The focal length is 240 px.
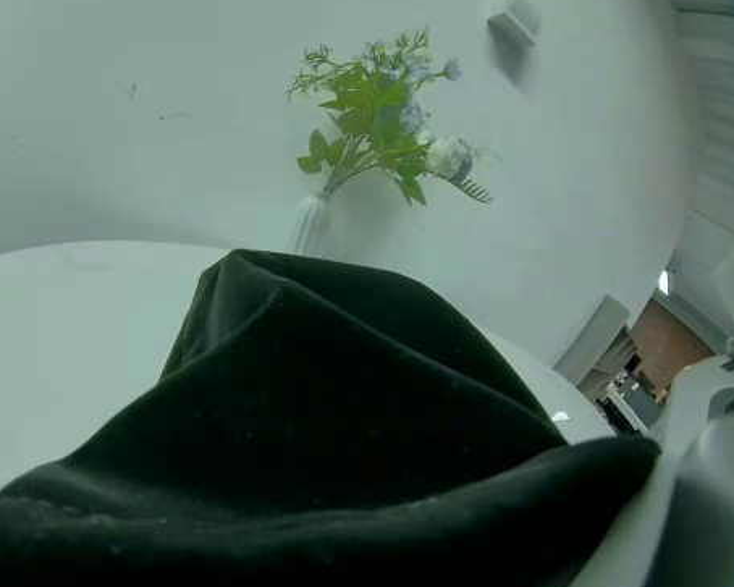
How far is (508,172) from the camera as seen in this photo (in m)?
0.476

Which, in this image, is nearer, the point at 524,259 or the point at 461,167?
the point at 461,167

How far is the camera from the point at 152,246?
0.860ft

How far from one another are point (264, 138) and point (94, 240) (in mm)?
328

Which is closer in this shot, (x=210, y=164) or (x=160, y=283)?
(x=160, y=283)

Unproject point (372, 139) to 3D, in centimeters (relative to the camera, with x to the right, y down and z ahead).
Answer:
(1.2, -17.3, 26.1)

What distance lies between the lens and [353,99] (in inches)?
8.74

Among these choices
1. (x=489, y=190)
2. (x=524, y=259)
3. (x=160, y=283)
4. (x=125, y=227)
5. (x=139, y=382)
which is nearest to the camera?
(x=139, y=382)

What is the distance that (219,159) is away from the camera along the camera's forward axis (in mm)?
292

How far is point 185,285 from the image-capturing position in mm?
222

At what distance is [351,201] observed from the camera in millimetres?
394

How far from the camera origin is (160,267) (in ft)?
0.754

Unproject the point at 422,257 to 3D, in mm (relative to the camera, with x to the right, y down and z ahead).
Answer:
(111, -71, 495)

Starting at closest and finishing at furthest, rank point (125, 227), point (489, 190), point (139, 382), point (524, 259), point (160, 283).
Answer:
point (139, 382), point (160, 283), point (125, 227), point (489, 190), point (524, 259)

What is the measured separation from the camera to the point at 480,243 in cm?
53.3

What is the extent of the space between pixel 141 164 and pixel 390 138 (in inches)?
13.57

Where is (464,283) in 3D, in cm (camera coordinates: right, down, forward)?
(22.5, -2.5, 56.8)

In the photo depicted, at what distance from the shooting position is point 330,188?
0.331 m

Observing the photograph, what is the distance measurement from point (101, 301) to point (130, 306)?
3.2cm

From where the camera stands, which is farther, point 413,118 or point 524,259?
point 524,259

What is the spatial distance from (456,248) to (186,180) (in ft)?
1.646

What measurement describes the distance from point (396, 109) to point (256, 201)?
229mm

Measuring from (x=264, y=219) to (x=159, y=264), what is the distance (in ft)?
0.563
